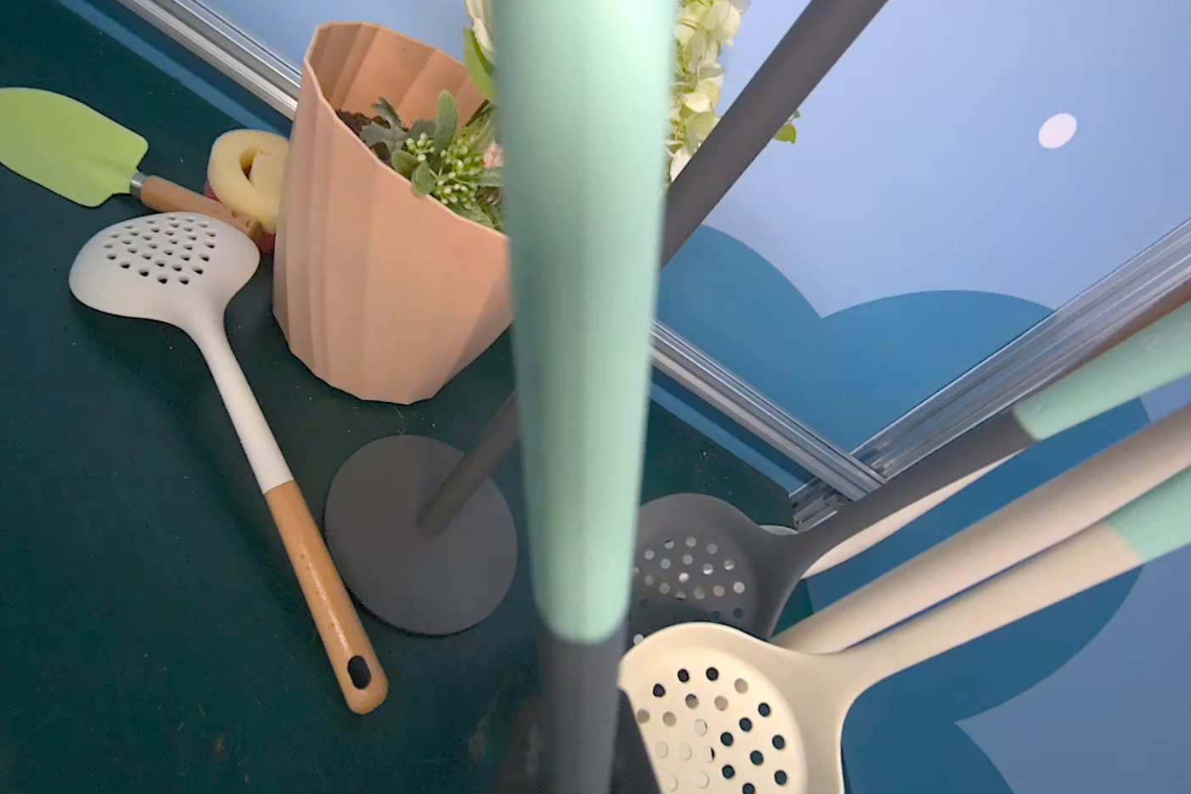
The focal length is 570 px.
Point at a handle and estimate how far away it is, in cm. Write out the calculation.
Pixel: (354, 660)
Edges: (276, 486), (374, 708)
Span in pixels = sqrt((374 - 276)^2 + (708 - 486)^2) = 243 px
Physical span: about 12.6 cm
Distance from the camera = focal length * physical span / span in pixels = 570 * 12.6 / 243 = 29.6 cm
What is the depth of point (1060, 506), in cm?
19.3
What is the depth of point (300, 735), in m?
0.291
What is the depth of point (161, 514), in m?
0.314
